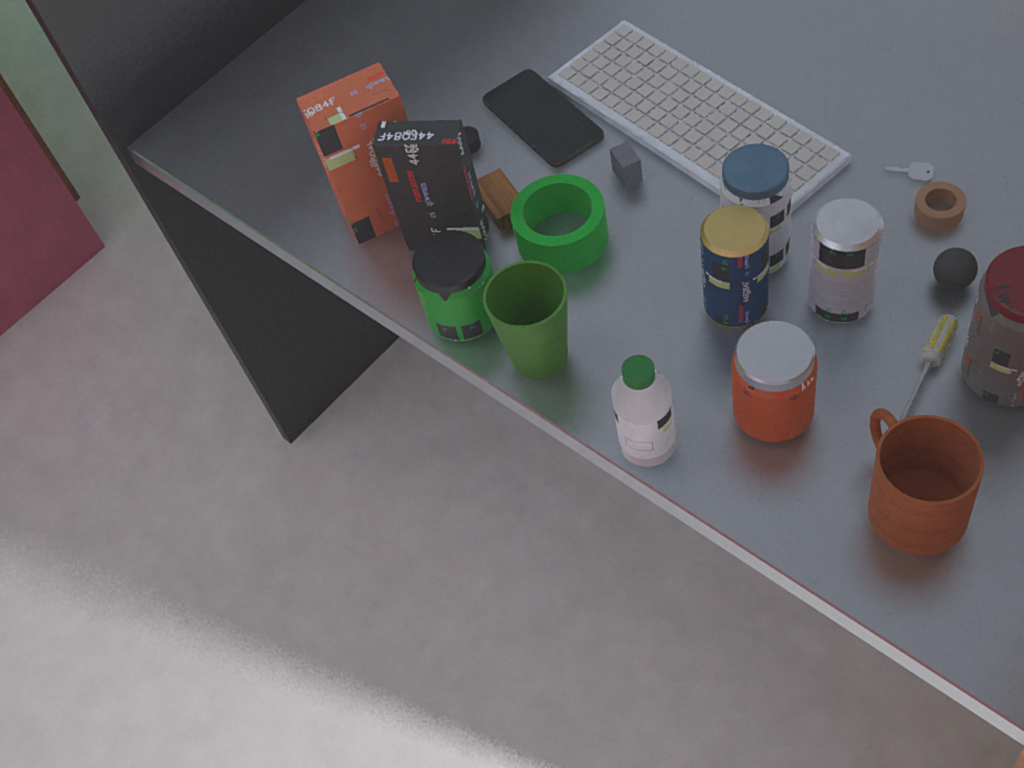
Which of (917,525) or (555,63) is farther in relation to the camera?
(555,63)

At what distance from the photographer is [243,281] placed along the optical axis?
189.2 cm

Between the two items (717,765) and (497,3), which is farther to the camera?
(717,765)

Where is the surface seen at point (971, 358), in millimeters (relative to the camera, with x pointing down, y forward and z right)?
(-24, 1184, 431)

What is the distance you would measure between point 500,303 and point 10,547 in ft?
4.190

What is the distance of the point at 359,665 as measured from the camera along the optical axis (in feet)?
6.354

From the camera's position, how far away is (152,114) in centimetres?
160.9

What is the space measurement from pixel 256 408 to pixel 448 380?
347 millimetres

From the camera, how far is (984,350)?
115.3 centimetres

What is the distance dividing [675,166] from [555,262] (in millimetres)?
195

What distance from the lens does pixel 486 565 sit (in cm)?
199.7

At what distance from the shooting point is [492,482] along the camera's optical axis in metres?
2.080

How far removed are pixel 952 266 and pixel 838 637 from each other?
2.507 ft

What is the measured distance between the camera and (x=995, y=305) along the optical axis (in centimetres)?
110.5

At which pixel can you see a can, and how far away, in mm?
(844, 259), 1196 mm

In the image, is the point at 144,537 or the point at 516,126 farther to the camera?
the point at 144,537

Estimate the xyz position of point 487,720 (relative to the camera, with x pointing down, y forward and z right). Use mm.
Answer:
(494, 1856, -36)

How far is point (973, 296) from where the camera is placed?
4.187 feet

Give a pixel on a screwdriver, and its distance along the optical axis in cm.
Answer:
[933,354], 122.3 cm
